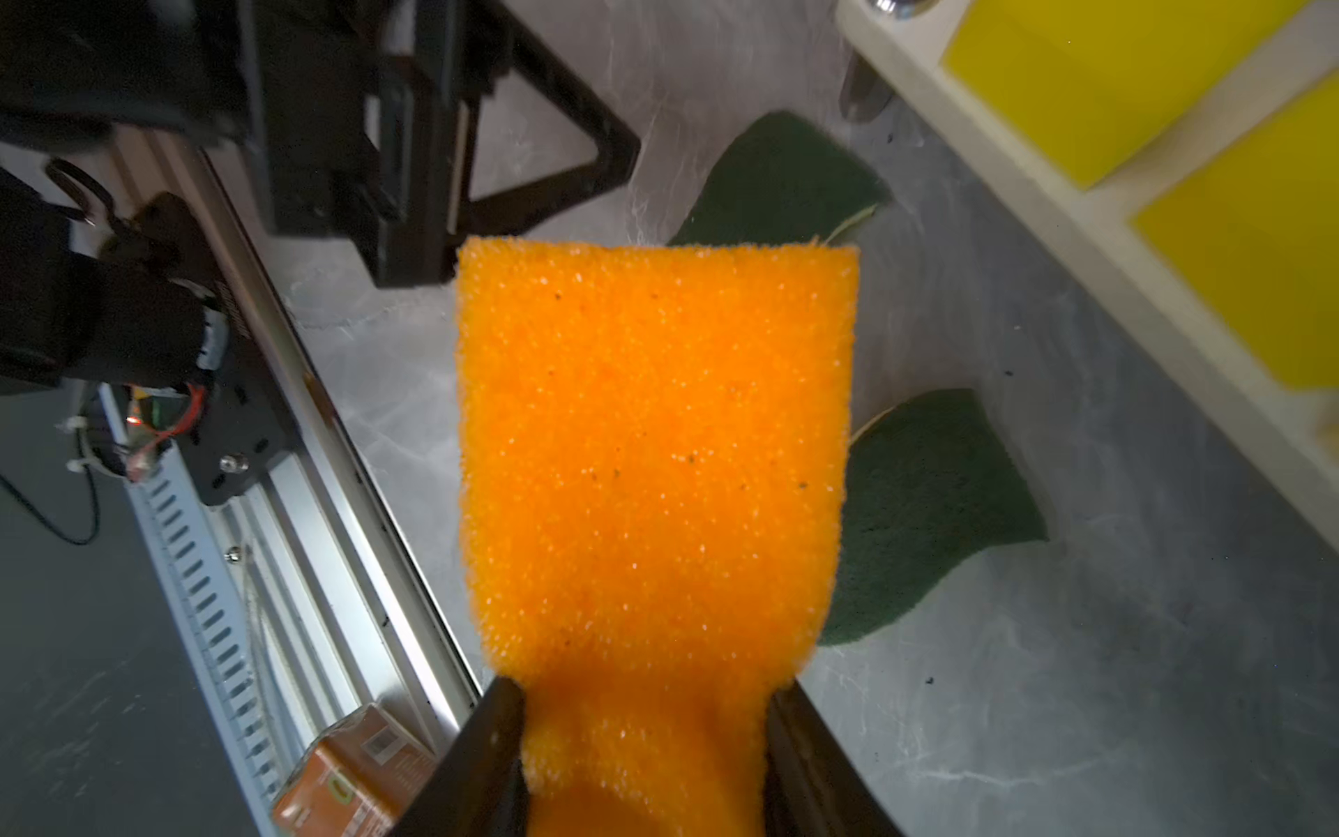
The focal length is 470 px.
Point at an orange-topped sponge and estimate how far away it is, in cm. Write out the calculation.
Location: (657, 370)
Endpoints: (462, 535), (838, 543)
Apparent size = √((838 − 462)² + (543 − 535)²) = 376 px
Real size ≈ 7.0 cm
Depth = focal length × real size ÷ apparent size = 470 × 7.0 ÷ 376 = 8.8 cm
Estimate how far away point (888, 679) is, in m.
0.220
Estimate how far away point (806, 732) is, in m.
0.070
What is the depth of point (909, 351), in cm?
23.4
